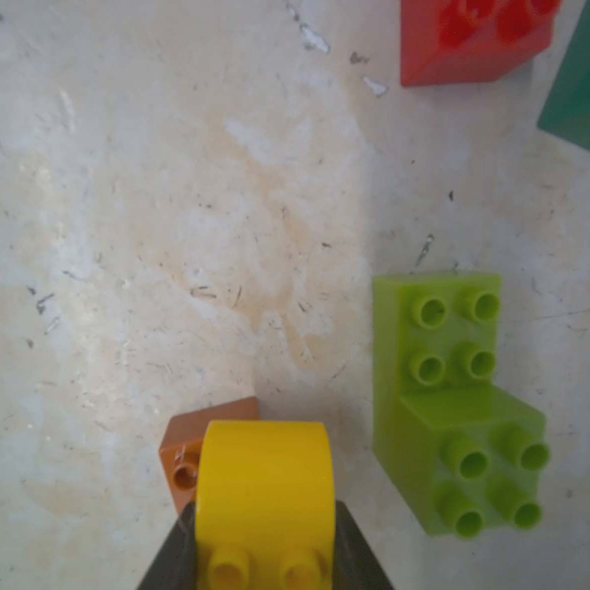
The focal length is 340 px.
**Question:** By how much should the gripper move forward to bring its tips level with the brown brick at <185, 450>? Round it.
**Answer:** Roughly 1 centimeter.

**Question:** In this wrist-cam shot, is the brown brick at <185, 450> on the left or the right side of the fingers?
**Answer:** From what I can see, left.

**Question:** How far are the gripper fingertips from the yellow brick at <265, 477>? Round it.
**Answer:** Something like 3 centimeters.

